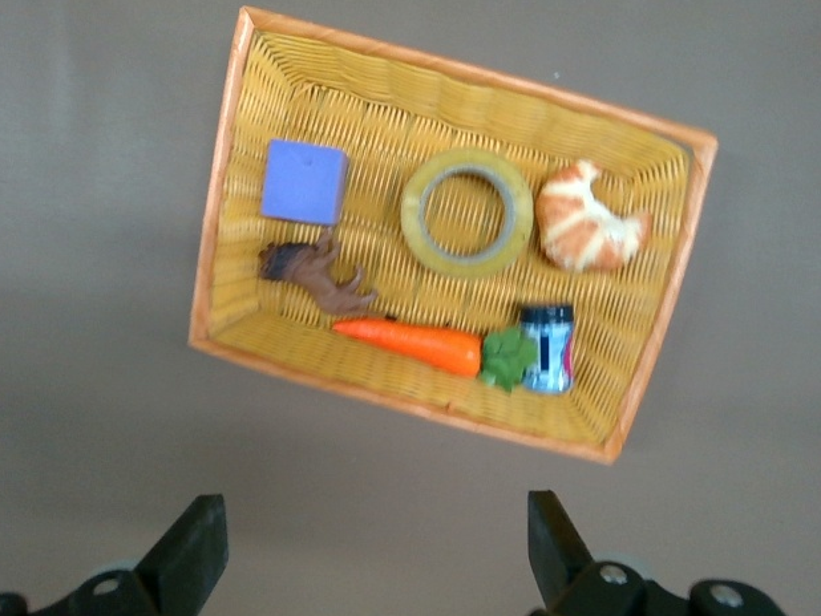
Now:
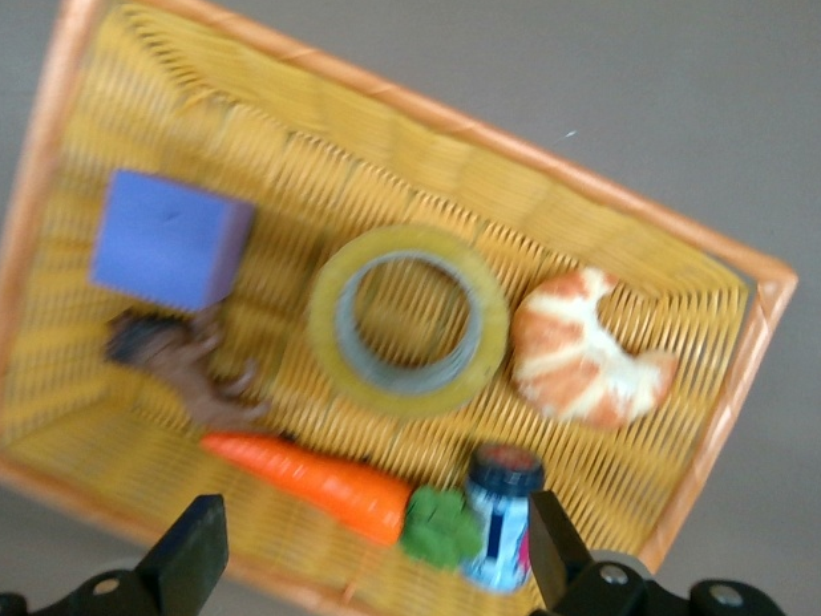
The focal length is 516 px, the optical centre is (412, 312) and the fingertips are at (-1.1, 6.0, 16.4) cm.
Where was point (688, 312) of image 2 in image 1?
[654, 181]
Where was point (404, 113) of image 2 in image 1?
[446, 74]
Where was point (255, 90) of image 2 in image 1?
[342, 78]
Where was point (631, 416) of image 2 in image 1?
[624, 254]
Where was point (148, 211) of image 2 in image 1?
[295, 162]
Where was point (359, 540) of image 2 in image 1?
[452, 378]
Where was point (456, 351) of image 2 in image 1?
[500, 233]
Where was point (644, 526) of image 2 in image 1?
[645, 329]
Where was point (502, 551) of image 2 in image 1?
[551, 363]
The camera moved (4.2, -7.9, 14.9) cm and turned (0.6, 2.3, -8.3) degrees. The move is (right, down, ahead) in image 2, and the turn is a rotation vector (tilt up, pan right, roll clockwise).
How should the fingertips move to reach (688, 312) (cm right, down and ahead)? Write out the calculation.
Match in image 1: (654, 181)
Lens distortion: small
Without the rotation = (654, 181) rotated by (-0.6, -2.3, 8.3) degrees = (644, 223)
Disparity in y = 223 - 312 = -89 px
Pixels from centre = 223 - 312 = -89 px
Depth = (focal length * move down - pixels from centre * move ahead) / disparity = (516 * (-7.9) - (-89) * 14.9) / (-89) = (-4076.4 - (-1326.1)) / (-89) = -2750.3 / (-89) = 30.9 cm
Right of the camera ~ 16.7 cm
Down from the camera ~ 0.0 cm
Offset = (right, down, depth) - fingertips = (16.7, 0.0, 30.9) - (-1.1, 6.0, 16.4) = (17.8, -6.0, 14.5) cm
Between the fingers? no
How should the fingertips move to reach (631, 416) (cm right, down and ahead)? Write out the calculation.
Match in image 1: (624, 254)
Lens distortion: small
Without the rotation = (624, 254) rotated by (-0.6, -2.3, 8.3) degrees = (606, 290)
Disparity in y = 290 - 416 = -126 px
Pixels from centre = 290 - 312 = -22 px
Depth = (focal length * move down - pixels from centre * move ahead) / disparity = (516 * (-7.9) - (-22) * 14.9) / (-126) = (-4076.4 - (-327.8)) / (-126) = -3748.6 / (-126) = 29.8 cm
Right of the camera ~ 12.8 cm
Down from the camera ~ 6.0 cm
Offset = (right, down, depth) - fingertips = (12.8, 6.0, 29.8) - (-1.1, 6.0, 16.4) = (13.9, 0.0, 13.4) cm
Between the fingers? no
